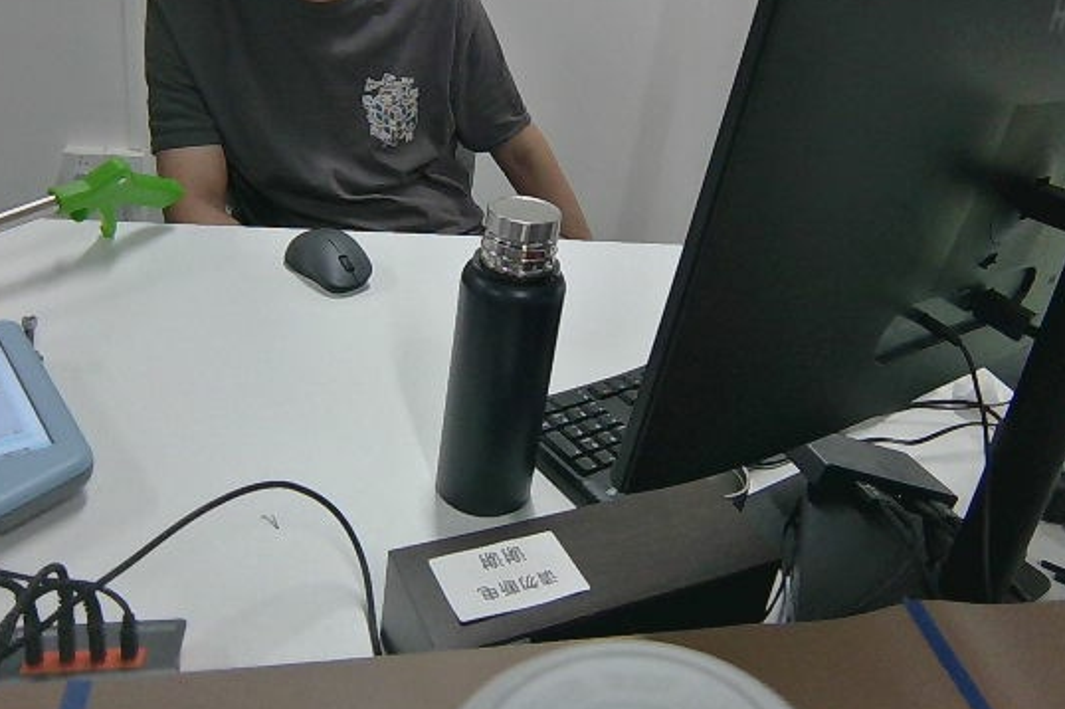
Input: To pick up the bottle, how wide is it across? I need it in cm.
Output: 6.8 cm
Input: How long is the bottle please? I need it in cm.
Output: 22.9 cm
Input: What's the camera depth reading for the bottle? I need it in cm.
Output: 58.4 cm
